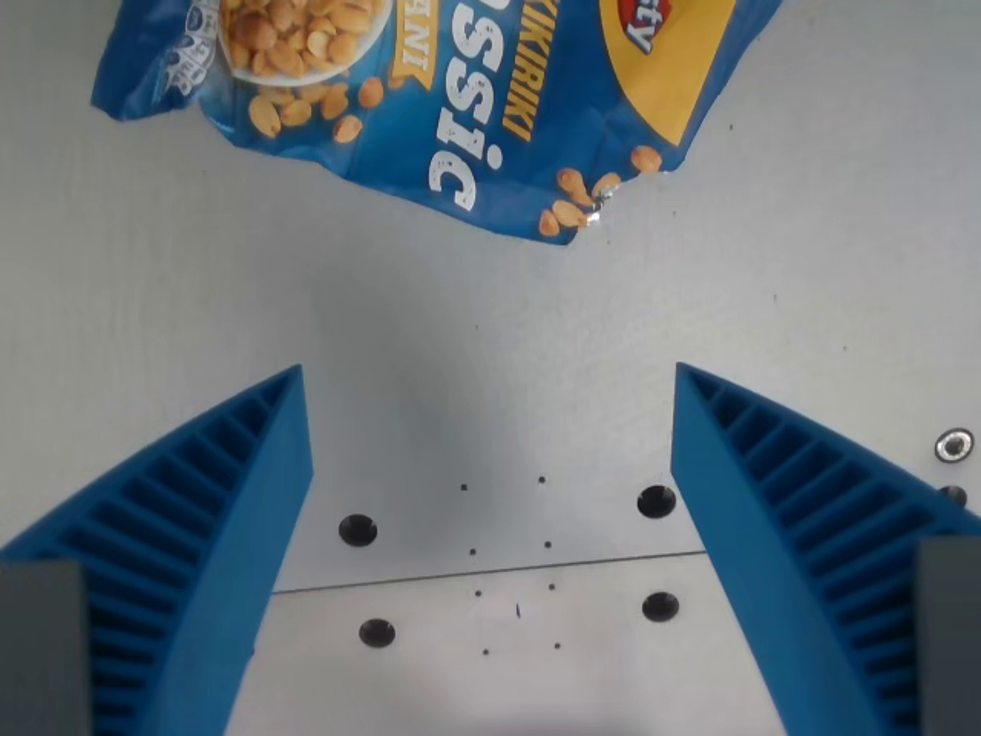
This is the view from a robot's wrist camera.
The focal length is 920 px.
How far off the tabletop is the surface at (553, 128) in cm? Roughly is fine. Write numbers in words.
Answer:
three centimetres
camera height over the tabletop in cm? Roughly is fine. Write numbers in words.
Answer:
thirty-seven centimetres
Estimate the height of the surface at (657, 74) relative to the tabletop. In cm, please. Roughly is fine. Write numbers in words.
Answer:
four centimetres
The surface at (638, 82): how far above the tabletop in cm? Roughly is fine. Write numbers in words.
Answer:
three centimetres
